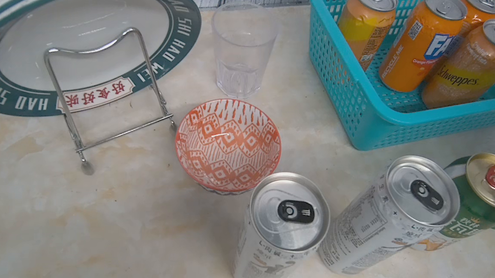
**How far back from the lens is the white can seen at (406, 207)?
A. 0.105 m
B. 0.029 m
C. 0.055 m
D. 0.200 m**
D

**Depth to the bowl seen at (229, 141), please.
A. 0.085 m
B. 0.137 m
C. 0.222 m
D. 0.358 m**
D

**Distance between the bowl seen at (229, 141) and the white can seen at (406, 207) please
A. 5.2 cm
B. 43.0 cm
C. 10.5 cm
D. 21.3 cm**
D

